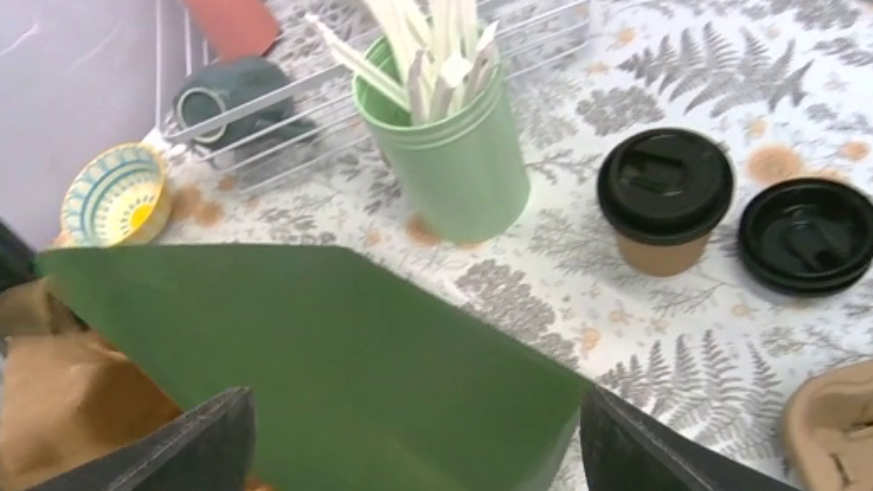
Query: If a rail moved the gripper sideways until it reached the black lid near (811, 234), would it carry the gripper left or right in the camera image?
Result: Right
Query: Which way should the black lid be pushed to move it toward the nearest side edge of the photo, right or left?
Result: Right
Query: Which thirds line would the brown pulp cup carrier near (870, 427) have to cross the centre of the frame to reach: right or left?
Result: Left
